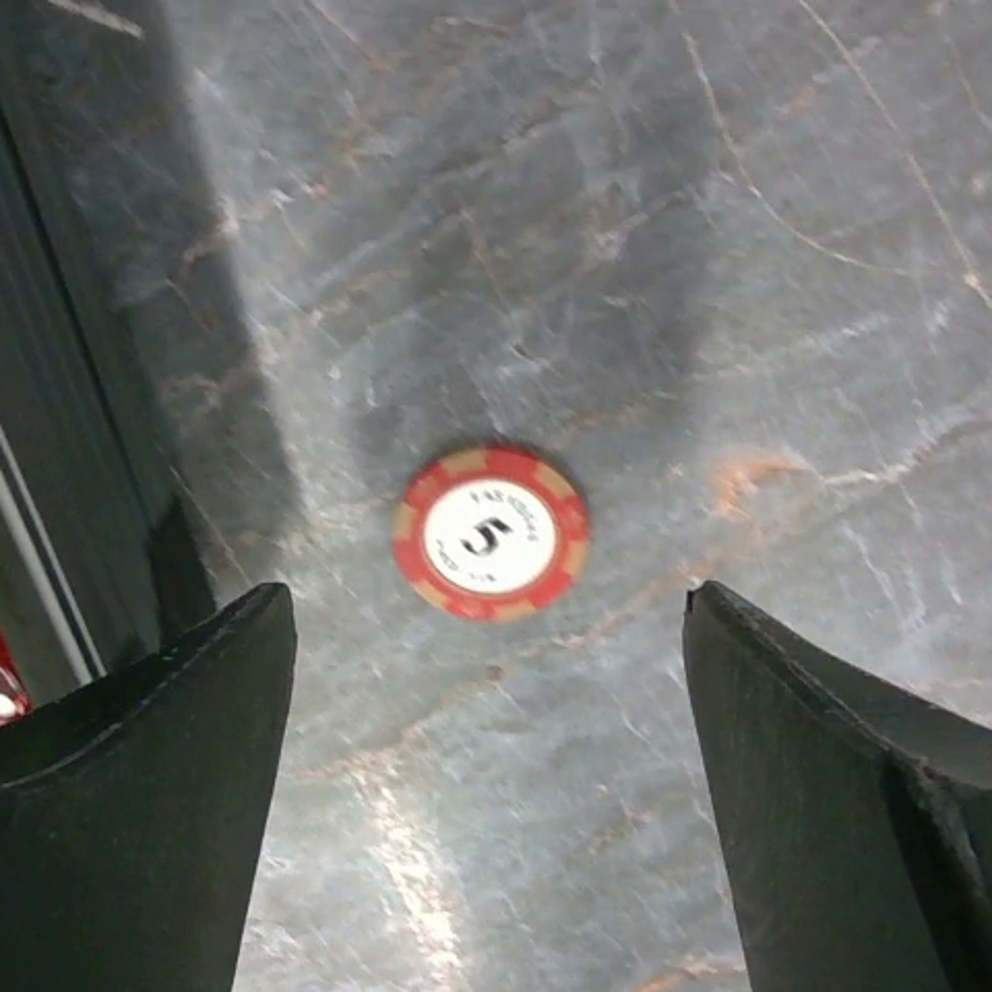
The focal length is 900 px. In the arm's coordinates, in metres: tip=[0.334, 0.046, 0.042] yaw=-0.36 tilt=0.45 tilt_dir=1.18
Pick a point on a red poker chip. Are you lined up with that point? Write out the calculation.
Red poker chip: at (492, 511)
Spot straight below the gripper: (487, 511)
Gap right in the image: about 0.001 m
Gap up in the image: about -0.001 m
Image right, in the arm's axes = (cos(yaw), sin(yaw)) = (cos(-0.36), sin(-0.36)) = (0.936, -0.352)
Image up, in the arm's axes = (-sin(yaw), cos(yaw)) = (0.352, 0.936)
Move = gap right * image right + gap up * image up = 0.001 * (0.936, -0.352) + (-0.001) * (0.352, 0.936) = (0.001, -0.001) m
New position = tip + move = (0.334, 0.046) + (0.001, -0.001) = (0.335, 0.045) m
Length of the move = sqrt(0.001^2 + (-0.001)^2) = 0.001 m
Lined up (within 0.02 m)? 0.001 < 0.02, so yes
